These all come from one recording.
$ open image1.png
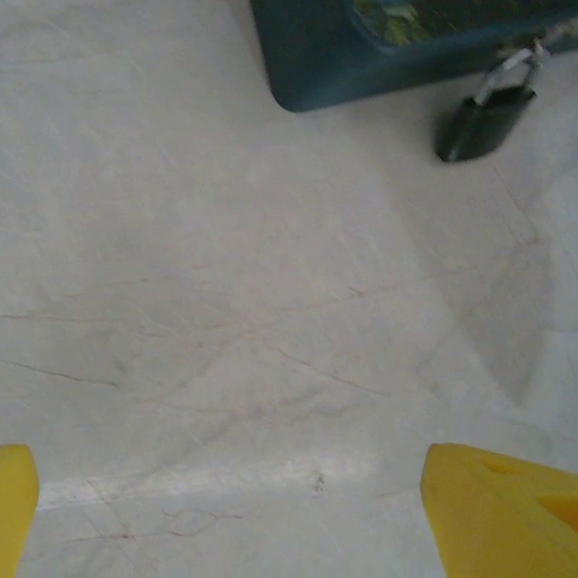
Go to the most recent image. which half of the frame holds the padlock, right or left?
right
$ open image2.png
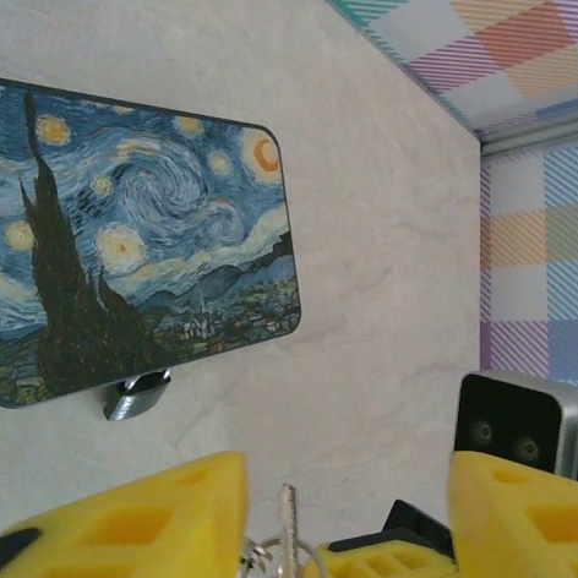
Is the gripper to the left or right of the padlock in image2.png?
right
